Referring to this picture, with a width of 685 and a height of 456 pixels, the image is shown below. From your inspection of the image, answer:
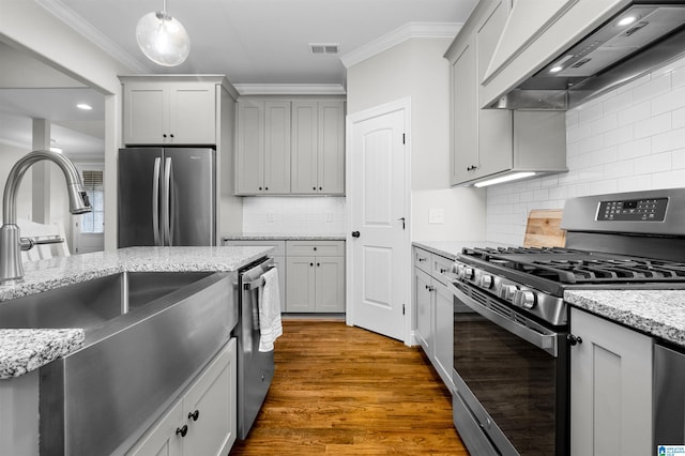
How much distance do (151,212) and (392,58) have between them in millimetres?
2819

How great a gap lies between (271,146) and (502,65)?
3085 mm

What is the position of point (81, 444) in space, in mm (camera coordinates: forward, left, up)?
(584, 445, -370)

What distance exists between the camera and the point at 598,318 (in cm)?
84

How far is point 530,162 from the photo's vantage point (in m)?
2.02

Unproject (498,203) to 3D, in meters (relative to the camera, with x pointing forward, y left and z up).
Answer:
(2.87, -1.31, 0.20)

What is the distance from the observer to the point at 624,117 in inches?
63.6

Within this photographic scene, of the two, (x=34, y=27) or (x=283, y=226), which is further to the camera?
(x=283, y=226)

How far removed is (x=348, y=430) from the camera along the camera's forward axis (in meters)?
1.83

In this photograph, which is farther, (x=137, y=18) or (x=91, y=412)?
(x=137, y=18)

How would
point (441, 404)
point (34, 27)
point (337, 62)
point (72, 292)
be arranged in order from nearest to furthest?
point (72, 292), point (441, 404), point (34, 27), point (337, 62)

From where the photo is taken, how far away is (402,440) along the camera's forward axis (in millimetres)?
1753

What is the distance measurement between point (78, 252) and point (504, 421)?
1036 centimetres

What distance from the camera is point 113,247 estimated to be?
138 inches

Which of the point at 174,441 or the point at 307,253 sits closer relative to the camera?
the point at 174,441

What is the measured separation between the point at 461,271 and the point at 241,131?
351 cm

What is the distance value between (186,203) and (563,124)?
3.25 metres

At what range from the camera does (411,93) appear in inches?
122

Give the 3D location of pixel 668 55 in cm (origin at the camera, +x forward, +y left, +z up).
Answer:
(136, -129, 69)

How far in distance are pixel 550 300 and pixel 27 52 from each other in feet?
12.5

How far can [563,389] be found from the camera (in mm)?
950

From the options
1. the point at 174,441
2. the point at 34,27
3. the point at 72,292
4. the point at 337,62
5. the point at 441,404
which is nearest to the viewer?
the point at 174,441

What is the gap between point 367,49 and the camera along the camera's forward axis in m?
3.40
